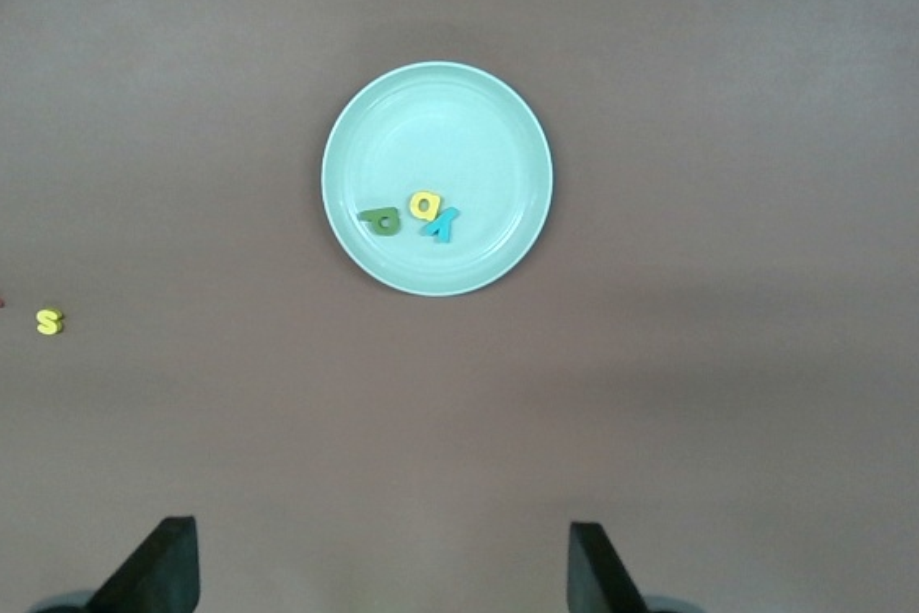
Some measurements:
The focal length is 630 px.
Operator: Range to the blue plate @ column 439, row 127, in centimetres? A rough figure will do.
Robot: Looking through the camera, the blue plate @ column 439, row 127 is about 55 centimetres away.
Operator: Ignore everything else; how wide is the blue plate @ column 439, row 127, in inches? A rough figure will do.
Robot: The physical width of the blue plate @ column 439, row 127 comes out to 8 inches.
